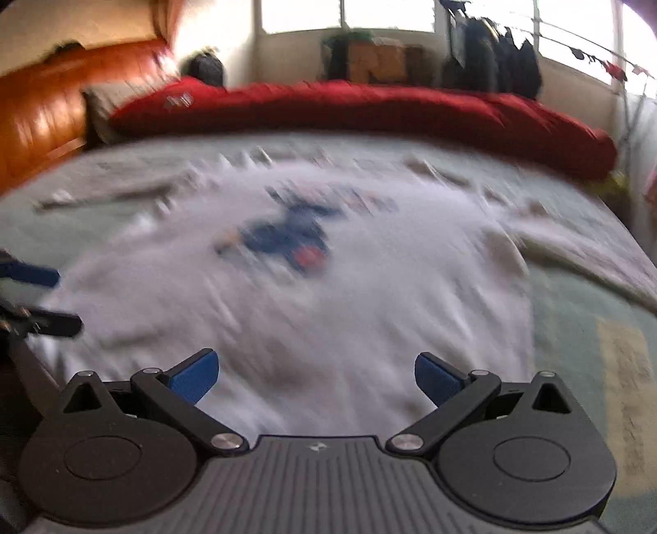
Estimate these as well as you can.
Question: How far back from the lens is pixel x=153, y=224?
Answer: Somewhere near 31.4 centimetres.

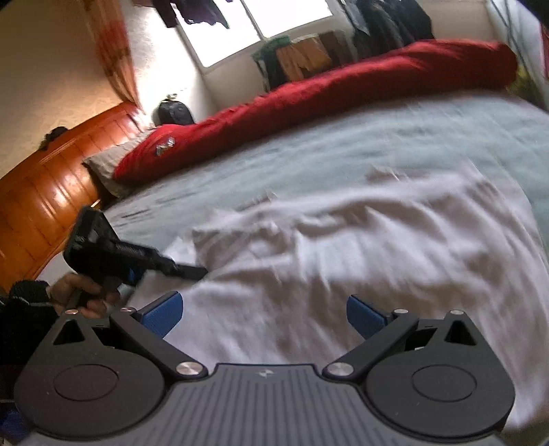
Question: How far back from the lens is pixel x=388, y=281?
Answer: Somewhere near 16.4 centimetres.

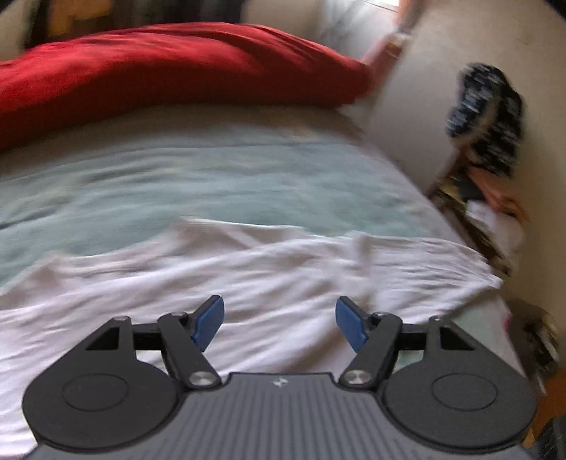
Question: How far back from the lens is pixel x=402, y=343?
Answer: Somewhere near 8.4 centimetres.

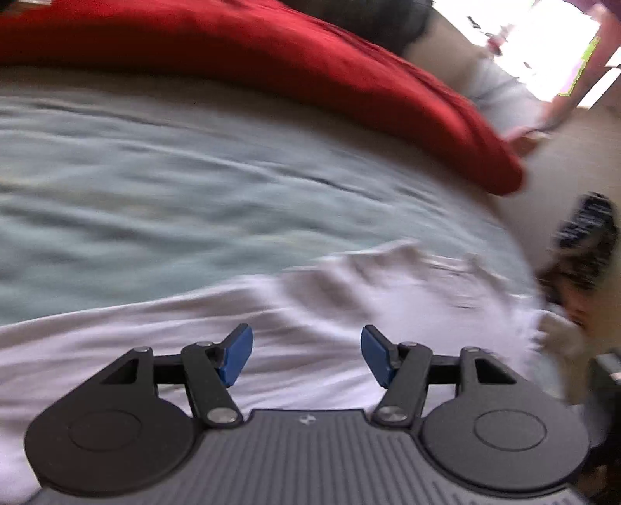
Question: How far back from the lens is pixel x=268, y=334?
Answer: Somewhere near 21.2 centimetres.

